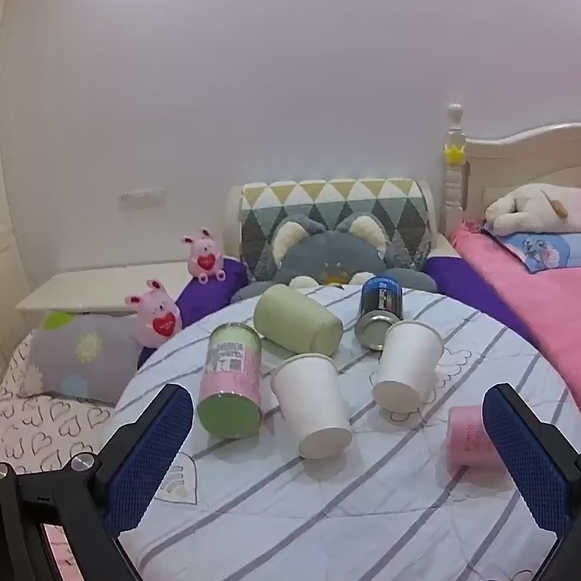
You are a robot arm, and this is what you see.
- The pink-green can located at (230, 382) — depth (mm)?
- approximately 317mm
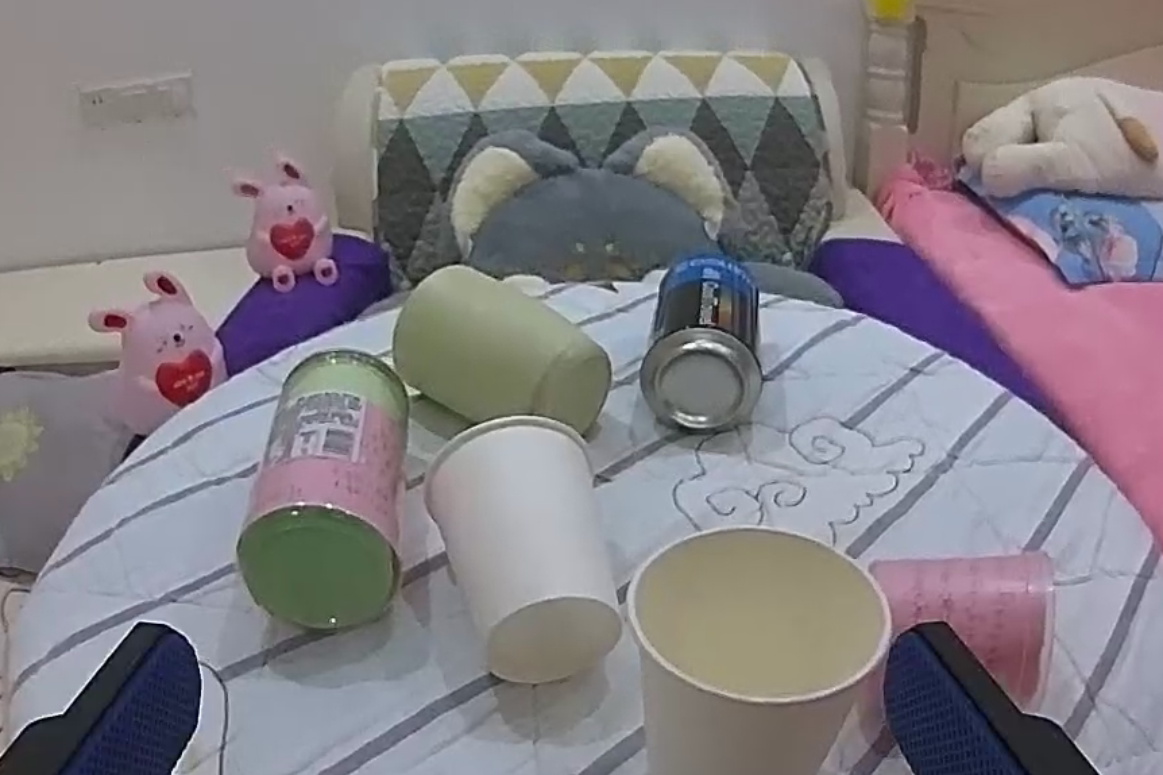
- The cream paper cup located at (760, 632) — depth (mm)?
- approximately 241mm
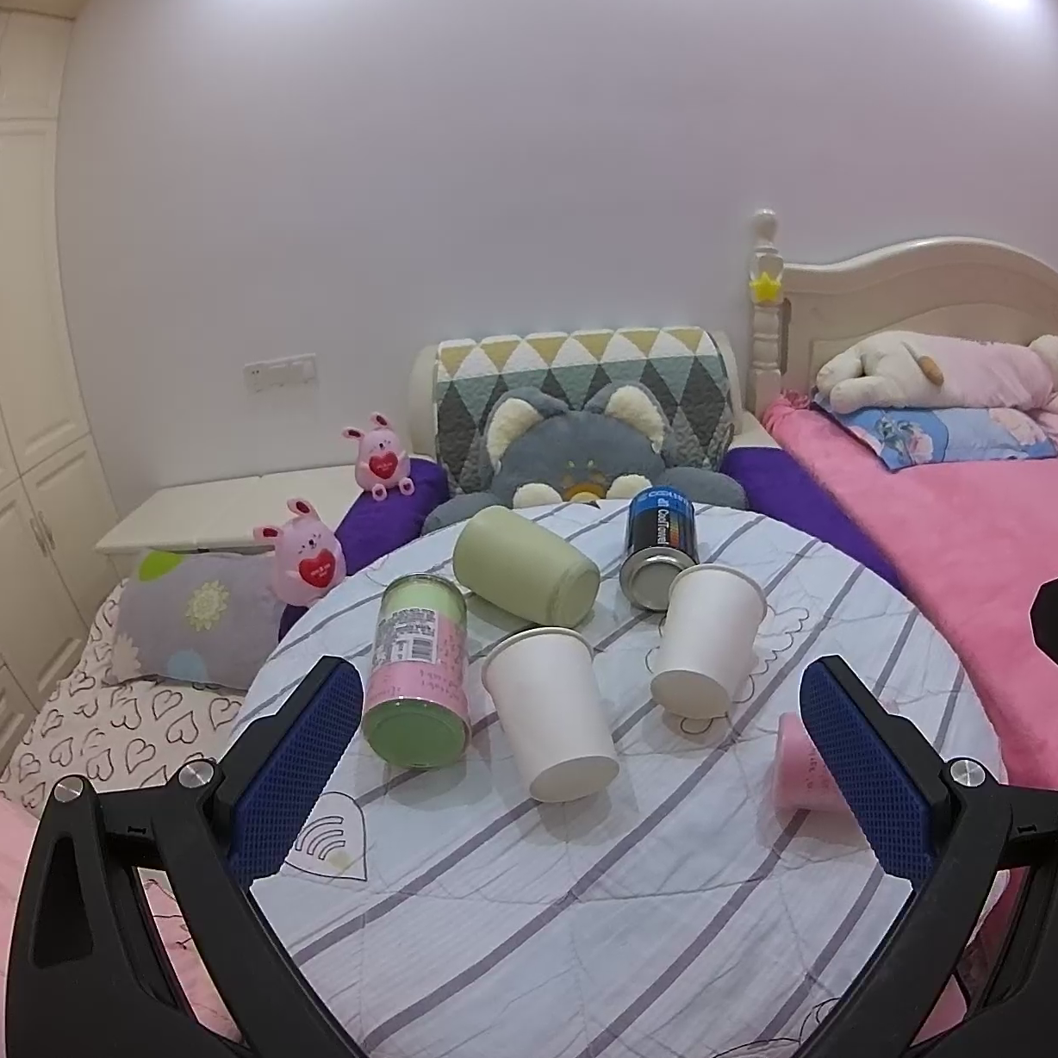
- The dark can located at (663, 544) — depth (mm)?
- approximately 404mm
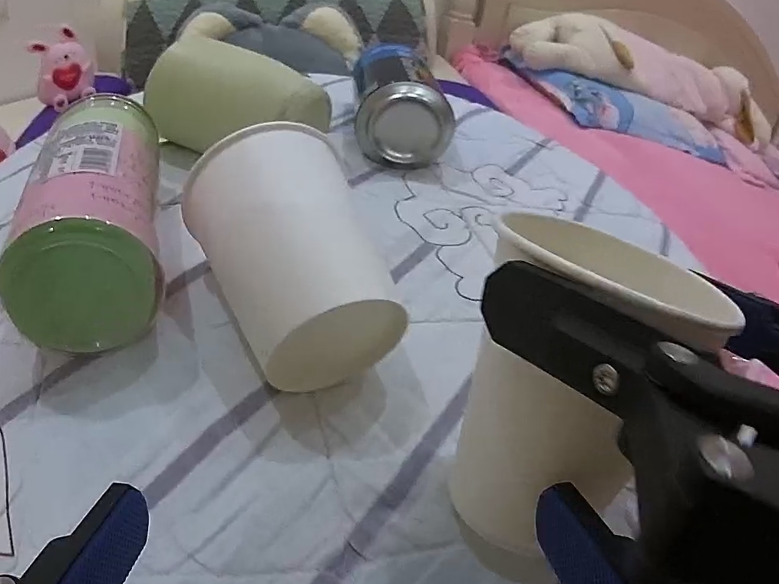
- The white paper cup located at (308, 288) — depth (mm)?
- approximately 142mm
